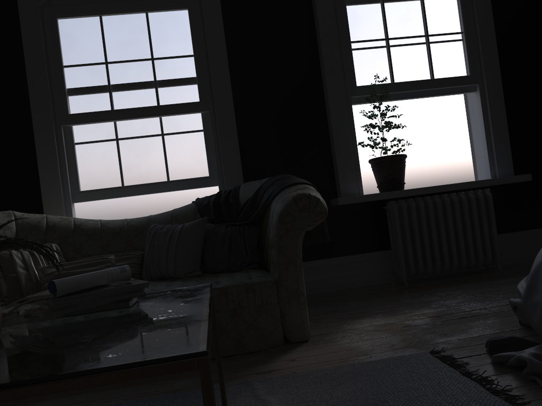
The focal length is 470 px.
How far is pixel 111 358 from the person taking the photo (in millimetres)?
977

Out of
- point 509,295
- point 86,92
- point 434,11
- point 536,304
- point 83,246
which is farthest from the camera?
point 434,11

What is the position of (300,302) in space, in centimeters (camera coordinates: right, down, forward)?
(19, 57, 297)

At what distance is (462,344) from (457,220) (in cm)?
220

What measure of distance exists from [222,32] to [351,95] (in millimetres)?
1392

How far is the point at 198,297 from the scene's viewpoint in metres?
1.67

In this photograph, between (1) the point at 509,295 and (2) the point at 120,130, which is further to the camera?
(2) the point at 120,130

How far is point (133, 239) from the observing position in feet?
12.5

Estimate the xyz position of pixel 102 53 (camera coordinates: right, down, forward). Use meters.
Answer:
(-1.58, -1.50, 4.42)

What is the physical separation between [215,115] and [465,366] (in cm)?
319

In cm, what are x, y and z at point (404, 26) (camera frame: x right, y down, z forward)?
(136, -189, 478)

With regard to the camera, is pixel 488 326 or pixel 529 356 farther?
pixel 488 326

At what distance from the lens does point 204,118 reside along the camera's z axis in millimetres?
4544

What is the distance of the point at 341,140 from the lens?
4617 mm

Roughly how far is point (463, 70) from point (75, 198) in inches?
160

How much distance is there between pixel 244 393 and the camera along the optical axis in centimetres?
222

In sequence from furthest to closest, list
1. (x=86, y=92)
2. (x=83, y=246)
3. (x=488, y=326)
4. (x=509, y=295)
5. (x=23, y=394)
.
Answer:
(x=86, y=92) > (x=83, y=246) > (x=509, y=295) > (x=488, y=326) > (x=23, y=394)

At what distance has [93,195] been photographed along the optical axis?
4.41m

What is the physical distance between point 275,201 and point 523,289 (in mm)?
1625

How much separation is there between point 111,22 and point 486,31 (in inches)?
147

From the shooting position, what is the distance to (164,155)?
14.8ft

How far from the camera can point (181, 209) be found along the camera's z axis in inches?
157

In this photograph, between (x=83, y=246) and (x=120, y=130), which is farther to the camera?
(x=120, y=130)
